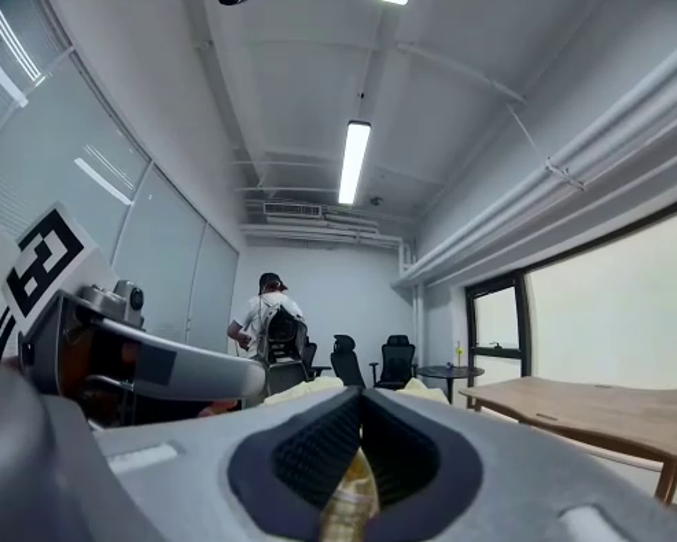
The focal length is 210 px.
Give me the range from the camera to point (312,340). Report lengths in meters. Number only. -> 3.415
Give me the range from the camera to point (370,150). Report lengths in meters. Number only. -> 2.479
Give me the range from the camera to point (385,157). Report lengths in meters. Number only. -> 2.706
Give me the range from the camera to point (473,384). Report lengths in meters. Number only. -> 2.417
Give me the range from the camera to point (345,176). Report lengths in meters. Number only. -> 2.364
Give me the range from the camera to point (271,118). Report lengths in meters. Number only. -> 2.306
